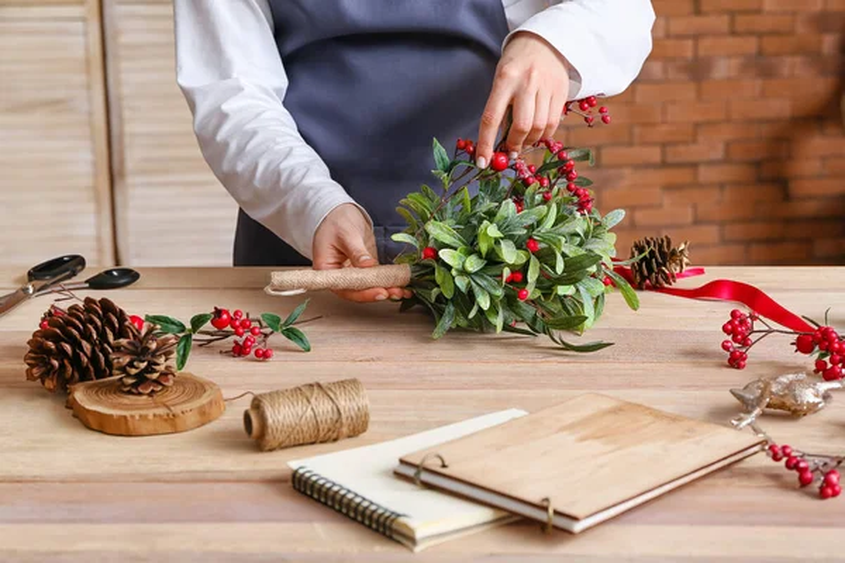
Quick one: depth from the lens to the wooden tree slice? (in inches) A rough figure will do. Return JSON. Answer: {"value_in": 44}
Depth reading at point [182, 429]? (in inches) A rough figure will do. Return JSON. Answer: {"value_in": 45}
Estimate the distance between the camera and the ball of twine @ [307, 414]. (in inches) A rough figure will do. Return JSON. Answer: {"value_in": 43}
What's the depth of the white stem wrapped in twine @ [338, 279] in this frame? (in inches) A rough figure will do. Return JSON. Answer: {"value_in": 53}
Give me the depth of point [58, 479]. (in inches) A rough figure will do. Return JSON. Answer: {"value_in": 41}
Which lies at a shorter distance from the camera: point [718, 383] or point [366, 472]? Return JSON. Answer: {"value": "point [366, 472]"}
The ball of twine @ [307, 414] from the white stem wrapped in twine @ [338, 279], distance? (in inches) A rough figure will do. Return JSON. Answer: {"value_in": 11}
